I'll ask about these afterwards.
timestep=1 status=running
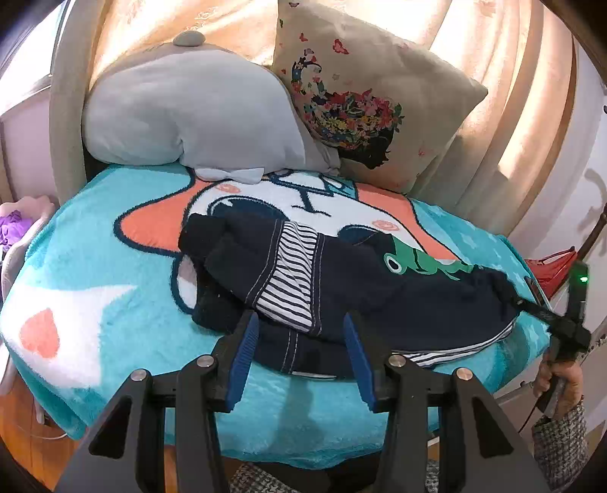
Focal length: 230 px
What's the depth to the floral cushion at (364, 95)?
10.9 inches.

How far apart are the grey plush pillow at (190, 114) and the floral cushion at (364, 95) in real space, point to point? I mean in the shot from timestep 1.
9.7 inches.

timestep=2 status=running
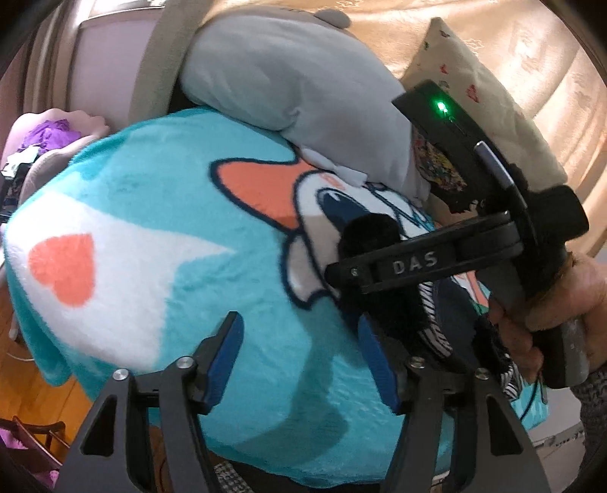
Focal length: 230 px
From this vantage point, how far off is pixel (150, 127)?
6.9 inches.

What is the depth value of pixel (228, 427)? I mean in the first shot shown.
4.6 inches.

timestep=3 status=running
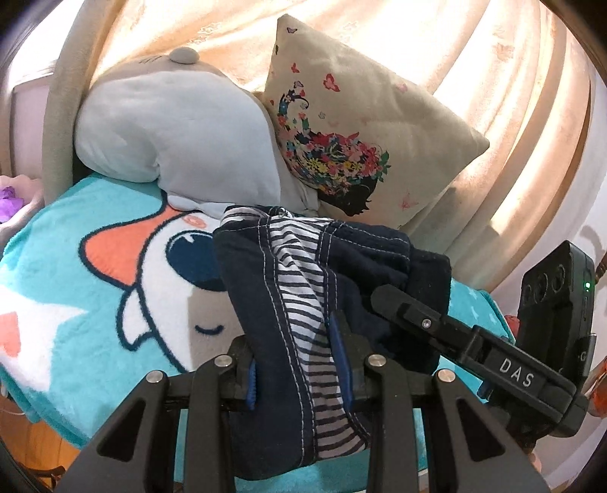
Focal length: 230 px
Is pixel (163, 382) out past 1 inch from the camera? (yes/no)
Yes.

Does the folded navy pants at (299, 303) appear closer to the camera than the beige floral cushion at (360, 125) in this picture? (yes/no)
Yes.

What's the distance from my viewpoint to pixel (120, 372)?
5.0 inches.

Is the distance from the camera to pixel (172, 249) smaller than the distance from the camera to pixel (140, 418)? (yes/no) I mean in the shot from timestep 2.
No.

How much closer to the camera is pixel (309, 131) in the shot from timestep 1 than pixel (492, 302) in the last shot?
8.3 inches.

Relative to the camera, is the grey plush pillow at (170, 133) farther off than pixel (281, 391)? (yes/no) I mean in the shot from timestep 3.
Yes.

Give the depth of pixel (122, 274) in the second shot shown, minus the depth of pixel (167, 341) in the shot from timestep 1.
-1.8 inches.

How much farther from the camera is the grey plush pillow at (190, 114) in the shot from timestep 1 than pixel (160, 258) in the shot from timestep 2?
4.9 inches.

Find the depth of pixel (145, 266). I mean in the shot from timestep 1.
7.0 inches.

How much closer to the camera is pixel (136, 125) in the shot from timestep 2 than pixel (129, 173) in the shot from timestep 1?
4.1 inches.

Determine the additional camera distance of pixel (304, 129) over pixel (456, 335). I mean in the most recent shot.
8.4 inches.

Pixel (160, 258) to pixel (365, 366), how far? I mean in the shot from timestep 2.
5.6 inches.

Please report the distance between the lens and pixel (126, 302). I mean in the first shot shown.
5.9 inches.

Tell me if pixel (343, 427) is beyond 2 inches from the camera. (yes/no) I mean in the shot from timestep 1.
Yes.

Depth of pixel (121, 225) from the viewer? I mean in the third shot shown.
8.9 inches.

